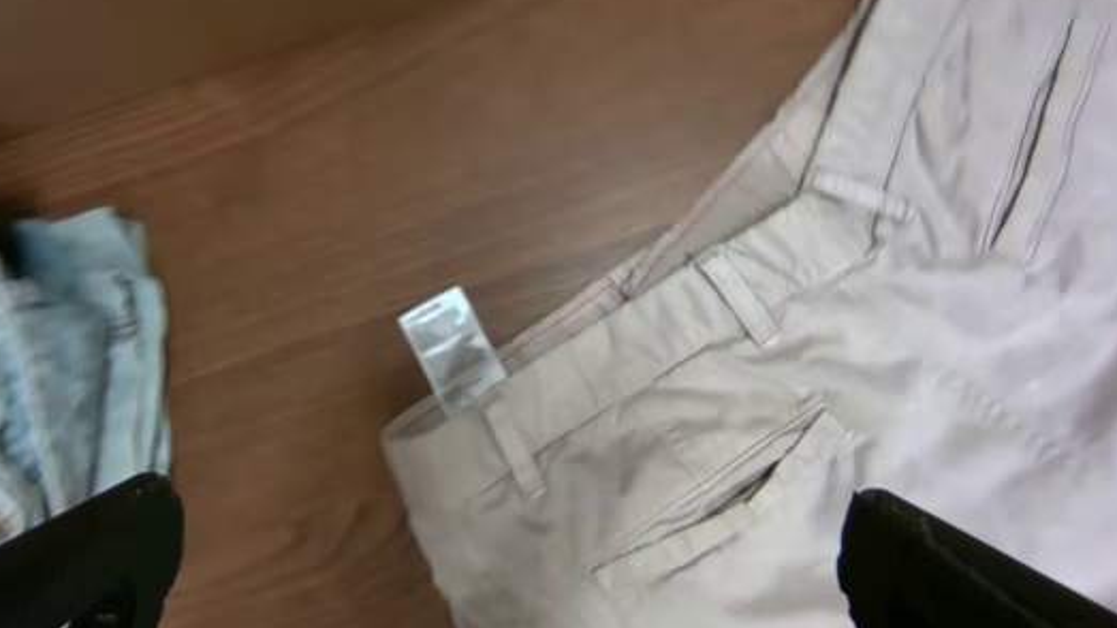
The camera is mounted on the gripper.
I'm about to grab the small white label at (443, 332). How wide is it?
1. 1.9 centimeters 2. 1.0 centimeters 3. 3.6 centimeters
3.
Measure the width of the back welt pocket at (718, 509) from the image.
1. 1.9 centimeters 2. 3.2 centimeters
2.
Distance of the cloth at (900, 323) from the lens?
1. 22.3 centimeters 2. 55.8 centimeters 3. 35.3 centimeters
3.
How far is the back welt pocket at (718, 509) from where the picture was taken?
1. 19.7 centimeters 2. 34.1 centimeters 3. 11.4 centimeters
2.
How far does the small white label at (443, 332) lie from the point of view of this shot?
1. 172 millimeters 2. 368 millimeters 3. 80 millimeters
2.
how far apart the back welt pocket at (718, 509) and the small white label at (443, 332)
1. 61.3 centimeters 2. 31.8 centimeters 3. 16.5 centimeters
3.
